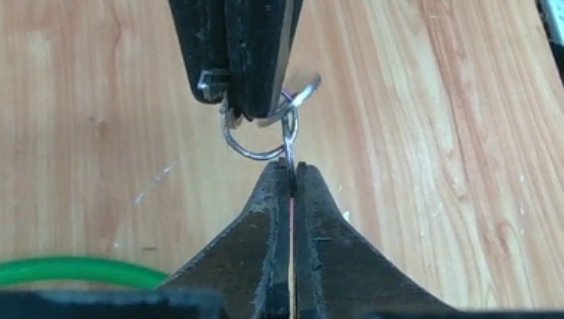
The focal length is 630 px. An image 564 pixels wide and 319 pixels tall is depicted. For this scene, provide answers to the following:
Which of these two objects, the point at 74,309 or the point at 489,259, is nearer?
the point at 74,309

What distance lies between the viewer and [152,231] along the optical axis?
13.01 inches

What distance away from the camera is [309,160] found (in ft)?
1.113

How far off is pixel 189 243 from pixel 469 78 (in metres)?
0.180

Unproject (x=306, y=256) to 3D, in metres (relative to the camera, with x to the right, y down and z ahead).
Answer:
(0.004, 0.014, 0.092)

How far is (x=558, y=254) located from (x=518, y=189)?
0.038 meters

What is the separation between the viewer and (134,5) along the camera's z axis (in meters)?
0.365

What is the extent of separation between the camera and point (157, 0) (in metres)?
0.365

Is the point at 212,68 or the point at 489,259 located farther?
the point at 489,259

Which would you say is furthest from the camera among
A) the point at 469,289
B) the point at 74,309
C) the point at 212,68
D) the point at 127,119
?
the point at 127,119

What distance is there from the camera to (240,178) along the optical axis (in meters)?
0.338

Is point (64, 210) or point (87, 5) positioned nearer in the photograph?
point (64, 210)

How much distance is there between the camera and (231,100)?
101mm

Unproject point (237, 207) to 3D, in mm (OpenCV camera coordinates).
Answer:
(-23, 24, 333)

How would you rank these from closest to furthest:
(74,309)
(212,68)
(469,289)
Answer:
(74,309) < (212,68) < (469,289)

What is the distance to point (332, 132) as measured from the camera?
0.344 m

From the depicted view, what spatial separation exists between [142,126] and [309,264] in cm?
27.1

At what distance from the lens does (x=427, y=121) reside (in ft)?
1.133

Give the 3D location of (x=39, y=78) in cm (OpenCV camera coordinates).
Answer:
(-13.7, -4.6, 35.3)

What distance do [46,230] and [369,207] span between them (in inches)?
6.65

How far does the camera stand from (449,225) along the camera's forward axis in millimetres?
330

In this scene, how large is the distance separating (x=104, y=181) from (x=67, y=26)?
3.82 inches

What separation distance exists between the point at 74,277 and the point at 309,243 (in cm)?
25.0
